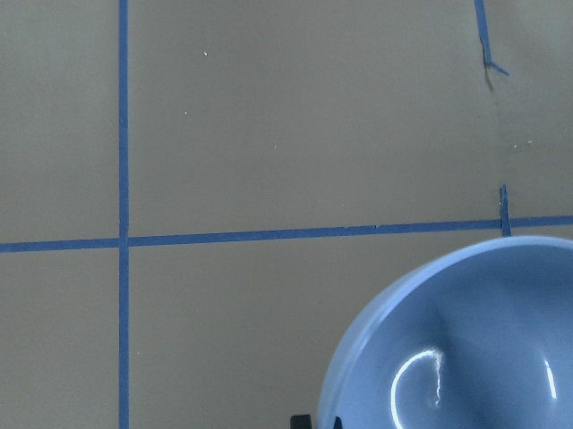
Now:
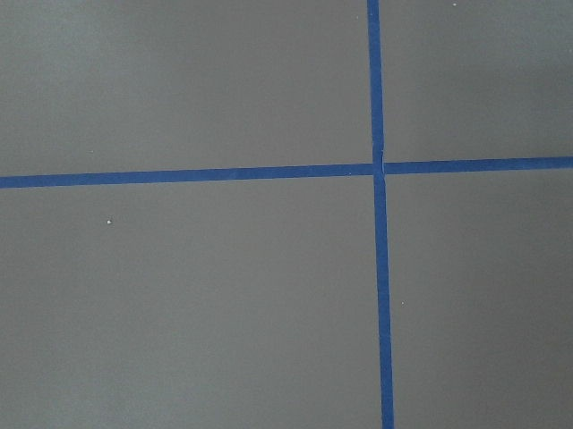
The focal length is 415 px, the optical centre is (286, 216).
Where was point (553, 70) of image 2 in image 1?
[265, 162]
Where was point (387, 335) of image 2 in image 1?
[129, 379]
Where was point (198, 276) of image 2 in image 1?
out of view
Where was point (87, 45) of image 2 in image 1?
out of view
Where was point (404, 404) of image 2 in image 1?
out of view
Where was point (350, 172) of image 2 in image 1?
[105, 244]
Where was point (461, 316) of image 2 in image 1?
[190, 362]
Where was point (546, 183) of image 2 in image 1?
[259, 251]
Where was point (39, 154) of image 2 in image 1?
out of view
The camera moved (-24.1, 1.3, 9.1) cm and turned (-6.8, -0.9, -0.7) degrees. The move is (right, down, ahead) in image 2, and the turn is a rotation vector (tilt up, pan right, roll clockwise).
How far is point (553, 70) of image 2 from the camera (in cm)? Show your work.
Match in image 1: (265, 162)
Lens distortion: small
Corrected for the turn = (265, 162) rotated by (6.8, 0.9, 0.7) degrees = (272, 111)
Shift in x = 272 - 553 = -281 px
Pixels from centre = 272 - 286 = -14 px
Depth = (focal length × move right - pixels from centre × move ahead) / shift = (415 × (-24.1) - (-14) × 9.1) / (-281) = (-10001.5 - (-127.4)) / (-281) = -9874.1 / (-281) = 35.1 cm
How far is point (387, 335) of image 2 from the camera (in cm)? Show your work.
Match in image 1: (129, 379)
Lens distortion: small
Corrected for the turn = (129, 379) rotated by (6.8, 0.9, 0.7) degrees = (141, 322)
Shift in x = 141 - 387 = -246 px
Pixels from centre = 141 - 286 = -145 px
Depth = (focal length × move right - pixels from centre × move ahead) / shift = (415 × (-24.1) - (-145) × 9.1) / (-246) = (-10001.5 - (-1319.5)) / (-246) = -8682 / (-246) = 35.3 cm
